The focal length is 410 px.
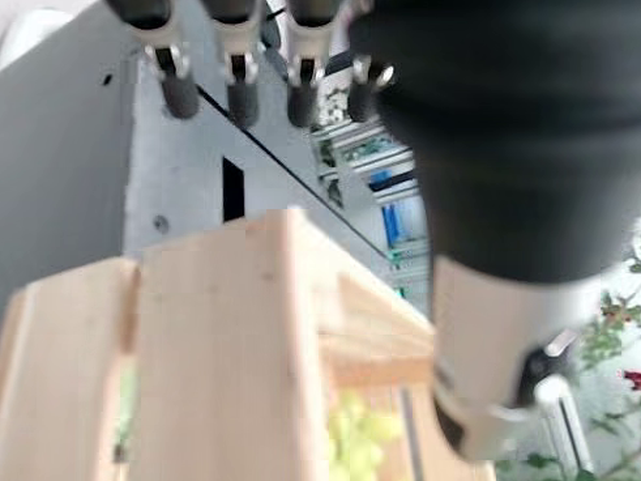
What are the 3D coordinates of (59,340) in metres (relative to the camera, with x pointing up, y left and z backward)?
(-0.037, 0.096, -0.143)

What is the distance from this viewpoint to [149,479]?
0.101 m

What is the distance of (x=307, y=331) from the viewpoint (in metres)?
0.101

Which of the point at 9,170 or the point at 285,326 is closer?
the point at 285,326

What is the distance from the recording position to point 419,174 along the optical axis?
67 millimetres

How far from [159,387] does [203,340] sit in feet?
0.061

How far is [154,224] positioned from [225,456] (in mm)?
217

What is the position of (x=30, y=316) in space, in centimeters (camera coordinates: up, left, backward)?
(-3.0, 11.5, -15.4)

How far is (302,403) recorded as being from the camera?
9.3 centimetres

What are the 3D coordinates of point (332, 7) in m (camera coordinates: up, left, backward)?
(0.064, -0.003, -0.115)

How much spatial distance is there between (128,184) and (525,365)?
0.869 feet

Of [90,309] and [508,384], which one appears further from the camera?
[90,309]

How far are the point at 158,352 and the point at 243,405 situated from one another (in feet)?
0.114

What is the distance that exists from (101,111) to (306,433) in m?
0.319

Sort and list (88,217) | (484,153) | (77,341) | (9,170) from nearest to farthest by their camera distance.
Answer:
(484,153)
(77,341)
(88,217)
(9,170)

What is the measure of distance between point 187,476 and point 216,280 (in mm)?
51

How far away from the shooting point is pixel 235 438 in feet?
0.316

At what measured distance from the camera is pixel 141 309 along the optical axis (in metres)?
0.126

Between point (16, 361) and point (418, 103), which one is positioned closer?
point (418, 103)

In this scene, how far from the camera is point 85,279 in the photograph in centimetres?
15.1

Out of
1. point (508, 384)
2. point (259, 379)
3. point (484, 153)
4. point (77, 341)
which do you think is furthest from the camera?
point (77, 341)

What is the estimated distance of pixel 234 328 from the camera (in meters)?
0.108

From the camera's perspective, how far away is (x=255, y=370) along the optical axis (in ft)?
0.330
